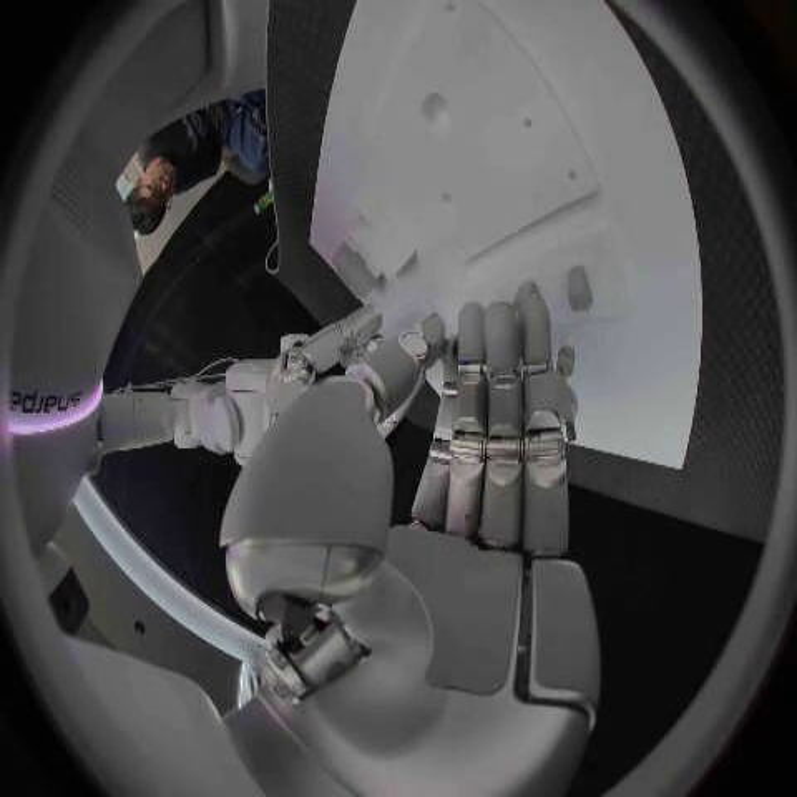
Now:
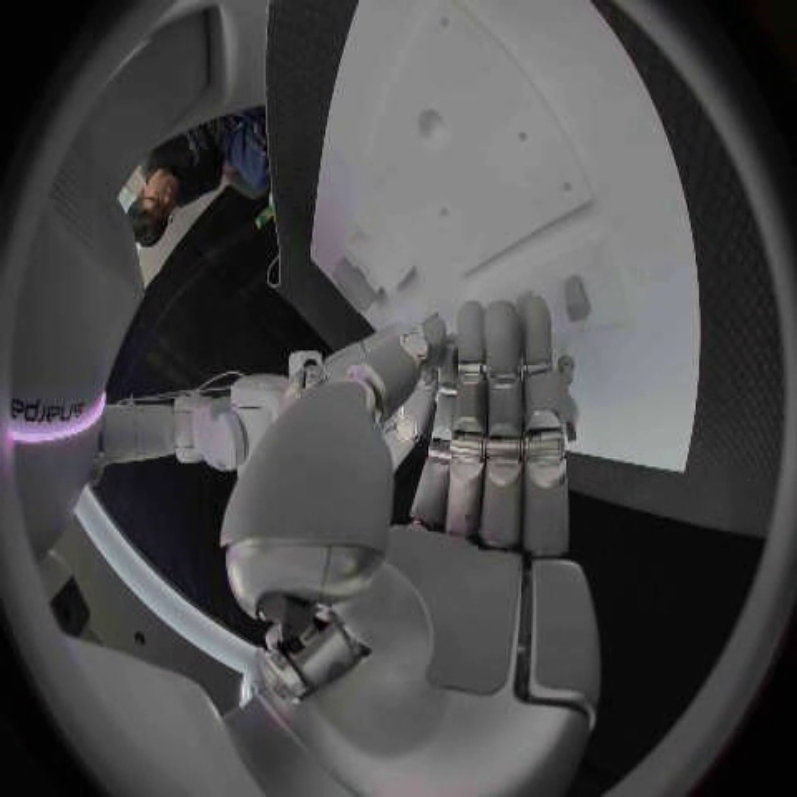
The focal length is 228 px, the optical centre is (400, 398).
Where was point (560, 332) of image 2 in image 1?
[561, 325]
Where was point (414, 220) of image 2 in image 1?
[415, 205]
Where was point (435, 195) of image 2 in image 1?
[438, 180]
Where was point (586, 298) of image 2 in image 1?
[589, 288]
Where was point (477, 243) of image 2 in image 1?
[479, 230]
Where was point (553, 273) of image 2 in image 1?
[556, 262]
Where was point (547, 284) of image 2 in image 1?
[549, 274]
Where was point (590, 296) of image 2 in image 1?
[592, 287]
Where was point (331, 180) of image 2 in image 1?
[331, 164]
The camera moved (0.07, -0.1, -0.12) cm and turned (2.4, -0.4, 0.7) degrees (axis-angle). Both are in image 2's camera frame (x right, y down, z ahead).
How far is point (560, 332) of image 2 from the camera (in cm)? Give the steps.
In image 1: (561, 325)
Lens distortion: too large to triangulate
Depth ≈ 14.7 cm
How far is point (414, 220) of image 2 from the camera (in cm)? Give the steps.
In image 1: (415, 205)
Lens distortion: too large to triangulate
Depth ≈ 16.7 cm
